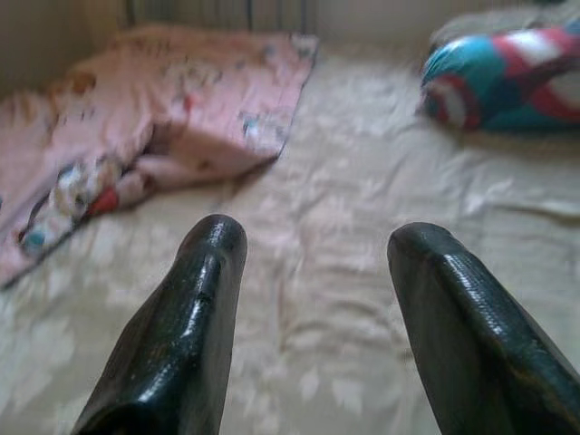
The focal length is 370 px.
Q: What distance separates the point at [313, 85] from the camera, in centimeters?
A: about 102.4 cm
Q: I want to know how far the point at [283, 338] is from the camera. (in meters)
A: about 0.446 m
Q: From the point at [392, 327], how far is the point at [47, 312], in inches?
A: about 17.1 in
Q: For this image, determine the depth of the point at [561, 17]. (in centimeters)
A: about 89.7 cm
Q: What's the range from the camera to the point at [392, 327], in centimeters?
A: about 46.0 cm
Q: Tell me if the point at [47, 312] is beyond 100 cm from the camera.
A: no
